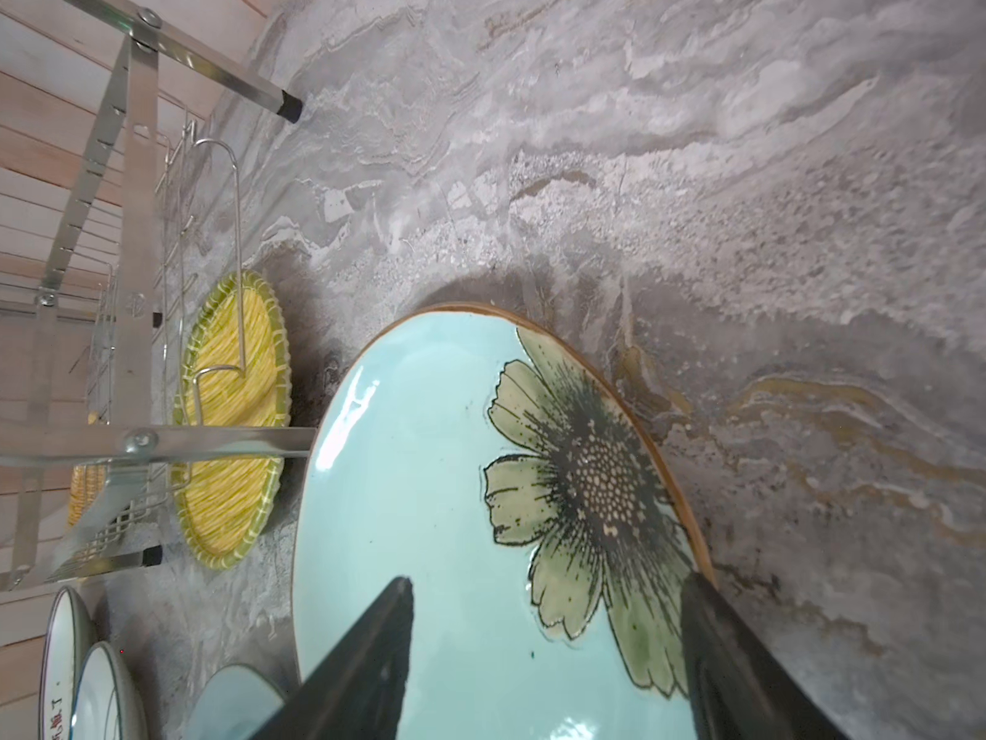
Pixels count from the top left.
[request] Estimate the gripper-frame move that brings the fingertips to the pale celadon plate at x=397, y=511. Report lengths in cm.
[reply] Shift 6.3 centimeters to the left, 5.0 centimeters down and 7.5 centimeters forward.
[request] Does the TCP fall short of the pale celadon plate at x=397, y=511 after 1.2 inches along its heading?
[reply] yes
